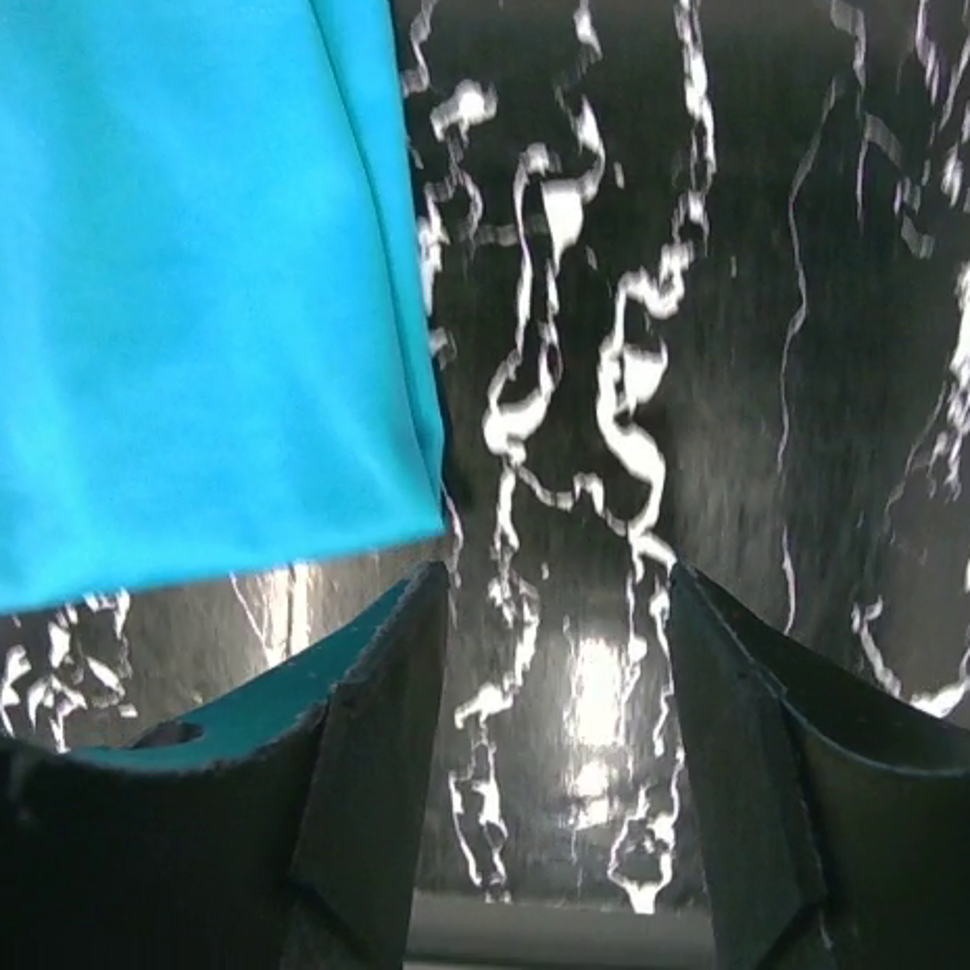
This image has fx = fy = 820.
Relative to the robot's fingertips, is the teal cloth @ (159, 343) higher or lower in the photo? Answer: Higher.
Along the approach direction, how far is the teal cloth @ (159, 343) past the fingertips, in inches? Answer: Around 5.1 in.
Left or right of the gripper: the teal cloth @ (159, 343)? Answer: Left.
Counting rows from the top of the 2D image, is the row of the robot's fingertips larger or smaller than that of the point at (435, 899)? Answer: Smaller.
